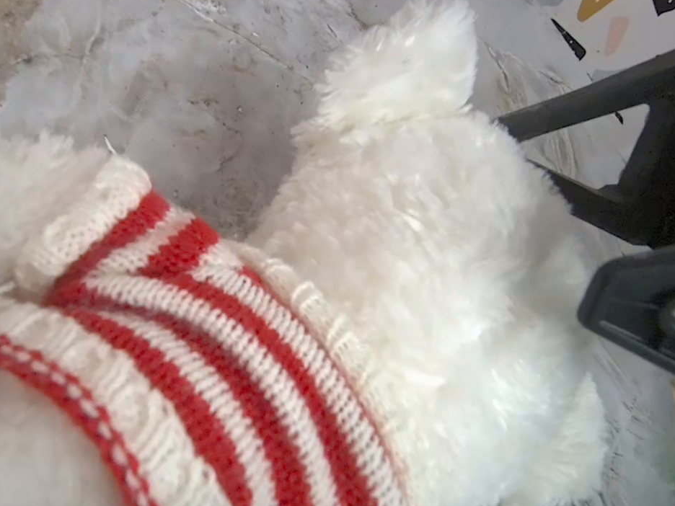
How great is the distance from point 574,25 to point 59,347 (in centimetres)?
65.1

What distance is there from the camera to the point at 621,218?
0.723ft

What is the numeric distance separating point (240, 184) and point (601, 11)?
520 millimetres

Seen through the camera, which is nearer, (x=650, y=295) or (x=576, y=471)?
(x=650, y=295)

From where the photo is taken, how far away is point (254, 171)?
0.760 feet

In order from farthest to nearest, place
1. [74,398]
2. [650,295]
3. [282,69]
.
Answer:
[282,69] > [650,295] > [74,398]

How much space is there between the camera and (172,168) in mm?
202

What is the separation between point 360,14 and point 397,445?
0.299m

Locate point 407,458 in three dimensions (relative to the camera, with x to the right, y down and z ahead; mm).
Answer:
(14, 41, 108)

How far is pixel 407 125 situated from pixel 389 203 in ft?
0.095

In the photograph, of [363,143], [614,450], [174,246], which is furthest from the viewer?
[614,450]

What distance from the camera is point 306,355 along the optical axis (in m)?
0.099

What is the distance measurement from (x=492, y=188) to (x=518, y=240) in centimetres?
1.5

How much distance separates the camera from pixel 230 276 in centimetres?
10.2

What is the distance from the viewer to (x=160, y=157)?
200 millimetres

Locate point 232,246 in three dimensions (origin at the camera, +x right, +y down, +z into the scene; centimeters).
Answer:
(-2.5, -0.1, 11.2)

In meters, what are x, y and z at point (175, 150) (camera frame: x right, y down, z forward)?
(-0.072, -0.042, 0.207)

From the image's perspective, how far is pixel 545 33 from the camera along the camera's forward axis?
52.4cm

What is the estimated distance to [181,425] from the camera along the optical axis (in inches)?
3.00

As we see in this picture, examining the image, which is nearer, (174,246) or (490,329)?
(174,246)

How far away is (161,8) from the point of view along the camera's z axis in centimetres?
23.3

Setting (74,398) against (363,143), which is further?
(363,143)
